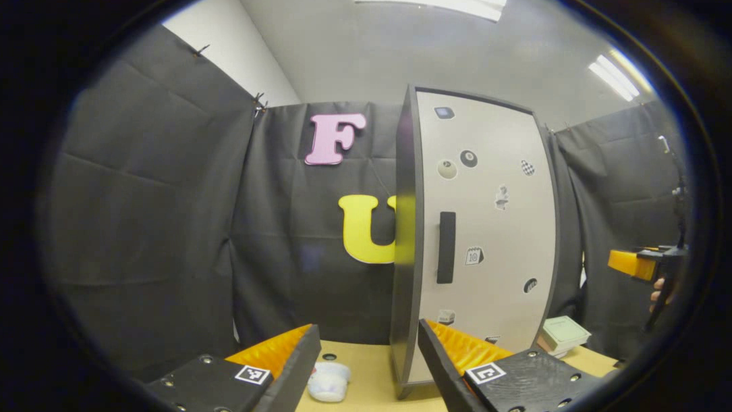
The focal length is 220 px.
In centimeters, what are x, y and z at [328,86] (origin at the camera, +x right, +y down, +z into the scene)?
(-50.1, -183.4, 248.0)

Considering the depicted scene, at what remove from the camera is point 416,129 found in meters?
0.452

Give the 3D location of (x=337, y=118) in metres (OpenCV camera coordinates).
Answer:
(-0.153, -0.537, 1.072)

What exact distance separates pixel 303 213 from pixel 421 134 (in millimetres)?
656

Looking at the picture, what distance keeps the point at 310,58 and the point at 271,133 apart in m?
1.972

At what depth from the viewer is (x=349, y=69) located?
7.204ft

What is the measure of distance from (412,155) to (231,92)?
3.516ft

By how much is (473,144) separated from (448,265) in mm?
312

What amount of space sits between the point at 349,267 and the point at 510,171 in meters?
0.717

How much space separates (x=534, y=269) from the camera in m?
0.382

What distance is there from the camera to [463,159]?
0.430 metres

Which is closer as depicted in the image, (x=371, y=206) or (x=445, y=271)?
(x=445, y=271)

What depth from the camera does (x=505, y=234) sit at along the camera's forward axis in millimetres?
397

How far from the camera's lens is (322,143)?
40.47 inches

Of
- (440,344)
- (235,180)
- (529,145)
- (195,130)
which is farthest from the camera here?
(235,180)

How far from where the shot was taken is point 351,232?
2.941 feet

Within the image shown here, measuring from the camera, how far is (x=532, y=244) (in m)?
0.393

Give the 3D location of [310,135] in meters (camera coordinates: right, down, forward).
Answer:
(-0.286, -0.417, 1.041)

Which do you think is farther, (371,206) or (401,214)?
(371,206)

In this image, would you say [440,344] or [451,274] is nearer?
[440,344]

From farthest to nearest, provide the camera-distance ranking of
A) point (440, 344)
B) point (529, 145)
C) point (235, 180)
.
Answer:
1. point (235, 180)
2. point (529, 145)
3. point (440, 344)

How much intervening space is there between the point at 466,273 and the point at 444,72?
8.529 ft

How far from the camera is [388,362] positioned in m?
0.632
